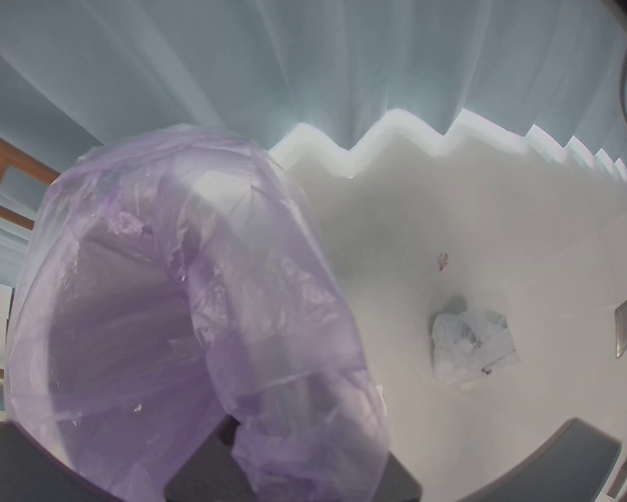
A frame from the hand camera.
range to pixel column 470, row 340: 8.3 in
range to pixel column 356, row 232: 13.7 in
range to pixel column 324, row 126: 14.2 in
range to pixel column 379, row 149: 15.9 in
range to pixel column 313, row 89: 11.6 in
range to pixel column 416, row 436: 8.5 in
